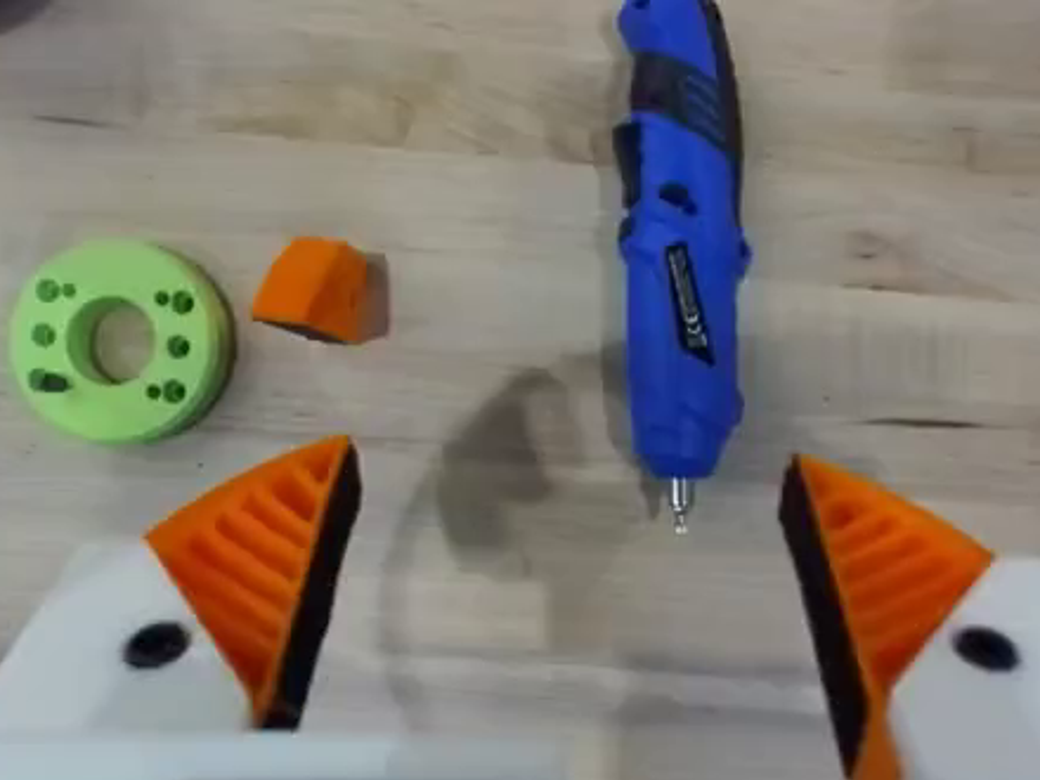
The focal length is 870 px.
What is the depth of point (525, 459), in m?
0.389
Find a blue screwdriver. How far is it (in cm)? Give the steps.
Position in the image: (686, 251)
Endpoints: (628, 268), (751, 261)
Apparent size = sqrt((751 - 628)^2 + (268 - 261)^2) = 123 px
Actual size: about 5.2 cm
Depth = focal length * actual size / apparent size = 870 * 5.2 / 123 = 36.8 cm
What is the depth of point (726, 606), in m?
0.389
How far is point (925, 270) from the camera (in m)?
0.390
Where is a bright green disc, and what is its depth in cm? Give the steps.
Position in the image: (102, 275)
Endpoints: (10, 342), (230, 342)
Apparent size = 230 - 10 = 220 px
Actual size: about 9.1 cm
Depth = focal length * actual size / apparent size = 870 * 9.1 / 220 = 36.0 cm
